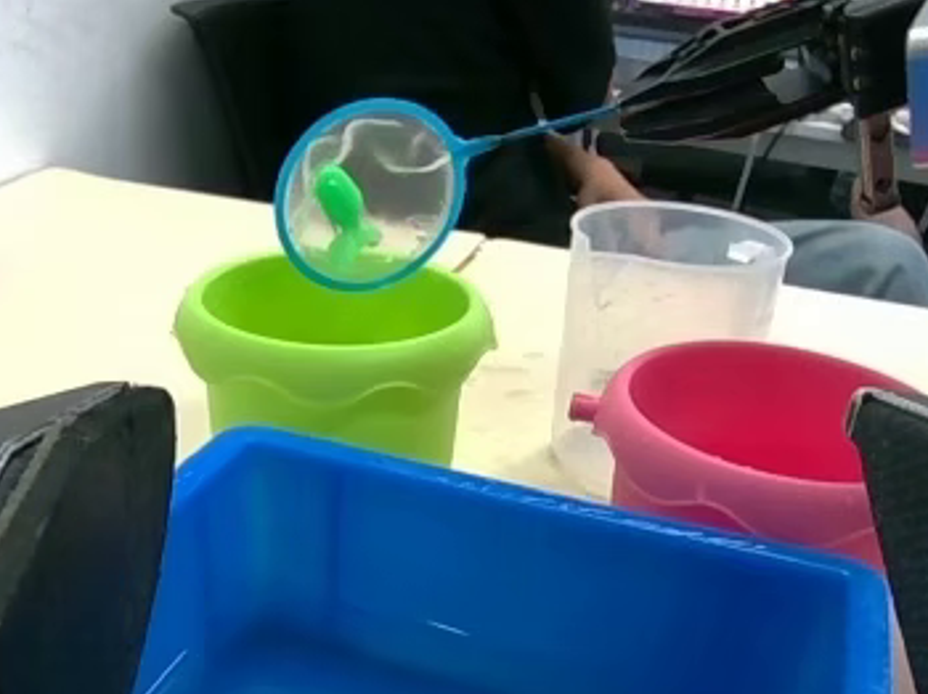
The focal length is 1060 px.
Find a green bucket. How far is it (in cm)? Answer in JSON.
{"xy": [367, 369], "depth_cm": 36.1}
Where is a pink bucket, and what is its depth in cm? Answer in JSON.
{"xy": [727, 433], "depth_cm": 39.8}
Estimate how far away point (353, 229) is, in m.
0.402
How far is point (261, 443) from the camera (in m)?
0.321
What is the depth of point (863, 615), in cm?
26.6
